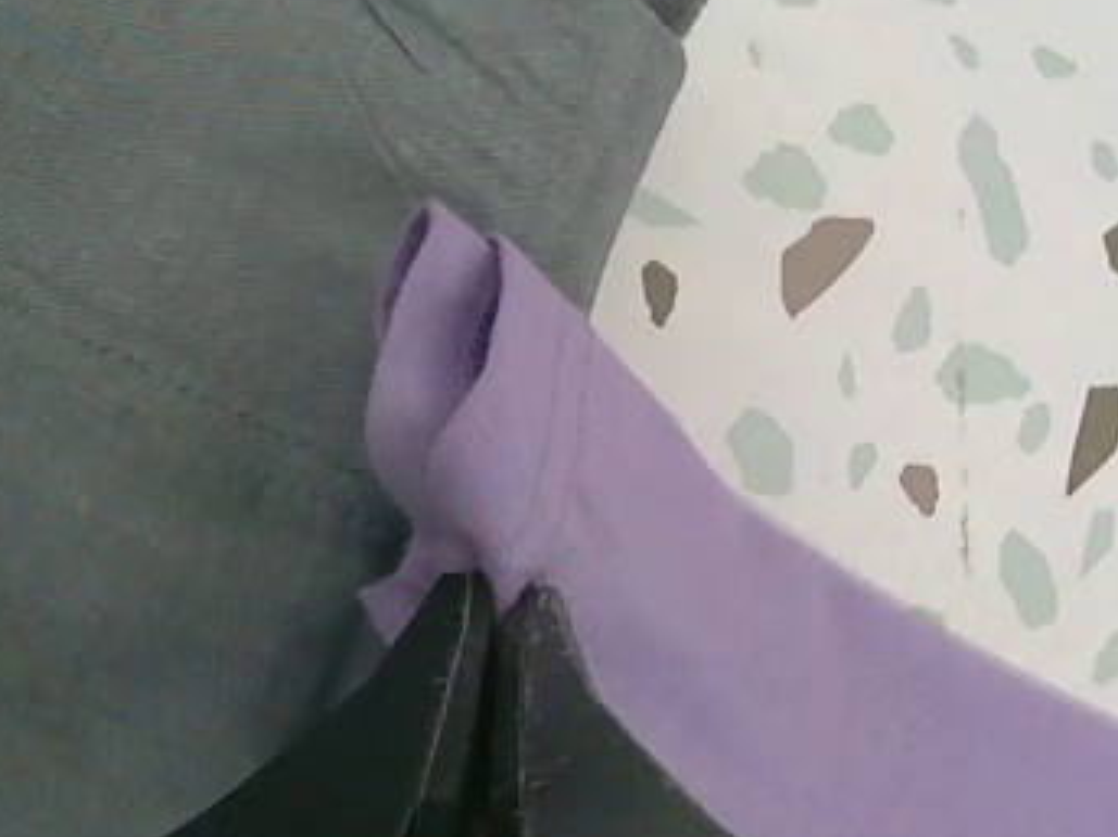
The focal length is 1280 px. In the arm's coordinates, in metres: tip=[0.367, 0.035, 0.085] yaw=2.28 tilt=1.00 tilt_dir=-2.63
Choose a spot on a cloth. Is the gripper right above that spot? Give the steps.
Cloth: at (845, 734)
Spot straight below the gripper: (388, 594)
Gap right in the picture ≈ 0.082 m
Gap up in the picture ≈ -0.024 m
Picture right, in the arm's axes = (cos(yaw), sin(yaw)) = (cos(2.28), sin(2.28)) = (-0.651, 0.759)
Picture up, in the arm's axes = (-sin(yaw), cos(yaw)) = (-0.759, -0.651)
Move = gap right · picture right + gap up · picture up = 0.082 · (-0.651, 0.759) + (-0.024) · (-0.759, -0.651) = (-0.035, 0.078) m
Goal = tip + move = (0.367, 0.035) + (-0.035, 0.078) = (0.332, 0.113) m
Distance to move = √((-0.035)² + 0.078²) = 0.085 m
Lined up (within 0.02 m)? 0.085 ≥ 0.02, so no
